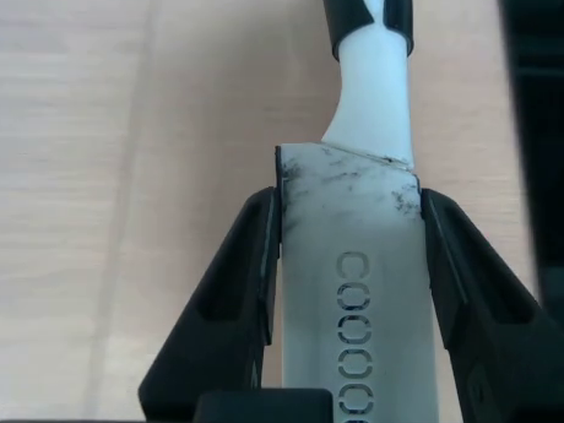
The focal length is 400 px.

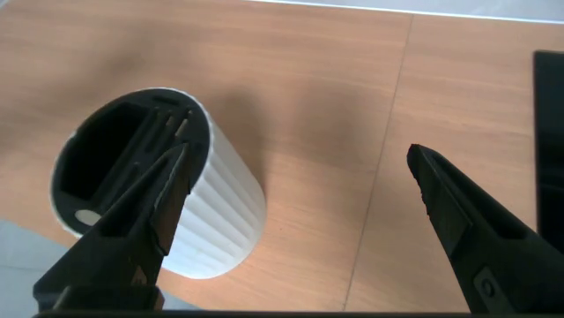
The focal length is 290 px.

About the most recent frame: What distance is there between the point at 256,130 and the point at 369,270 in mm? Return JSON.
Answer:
{"result_mm": 290}
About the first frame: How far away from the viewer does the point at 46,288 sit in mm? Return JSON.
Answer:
{"result_mm": 209}
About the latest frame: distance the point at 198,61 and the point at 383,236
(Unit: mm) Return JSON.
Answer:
{"result_mm": 519}
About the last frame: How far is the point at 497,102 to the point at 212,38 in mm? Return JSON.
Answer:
{"result_mm": 580}
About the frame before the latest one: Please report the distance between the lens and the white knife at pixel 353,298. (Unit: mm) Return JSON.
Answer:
{"result_mm": 109}
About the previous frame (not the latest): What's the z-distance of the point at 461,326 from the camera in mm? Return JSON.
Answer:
{"result_mm": 85}
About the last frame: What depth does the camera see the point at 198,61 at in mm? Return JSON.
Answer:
{"result_mm": 641}
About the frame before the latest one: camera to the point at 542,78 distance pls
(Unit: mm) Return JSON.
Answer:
{"result_mm": 200}
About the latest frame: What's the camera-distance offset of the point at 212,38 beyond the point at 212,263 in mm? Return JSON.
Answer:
{"result_mm": 303}
